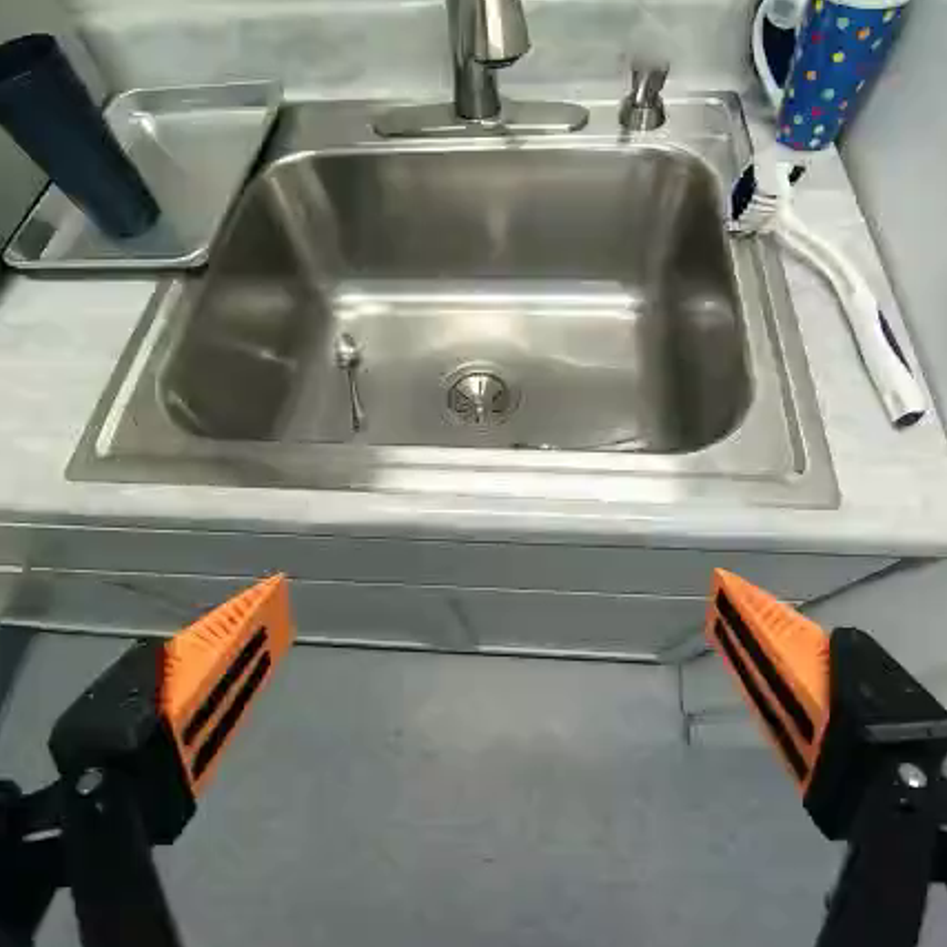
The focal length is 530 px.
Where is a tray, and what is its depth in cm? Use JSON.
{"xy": [227, 109], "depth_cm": 68.6}
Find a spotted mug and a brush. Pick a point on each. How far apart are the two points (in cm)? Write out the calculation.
Spotted mug: at (843, 58), depth ≈ 49.1 cm
Brush: at (852, 316), depth ≈ 45.7 cm
Difference across the image ≈ 25.6 cm
Depth difference = 49.1 - 45.7 = 3.4 cm
Total distance = sqrt(difference across the image^2 + depth difference^2) = sqrt(25.6^2 + 3.4^2) = 25.8 cm
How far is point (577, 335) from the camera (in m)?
0.751
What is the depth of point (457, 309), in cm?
78.1
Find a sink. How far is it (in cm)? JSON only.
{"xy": [497, 300], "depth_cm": 77.3}
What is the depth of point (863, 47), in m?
0.482
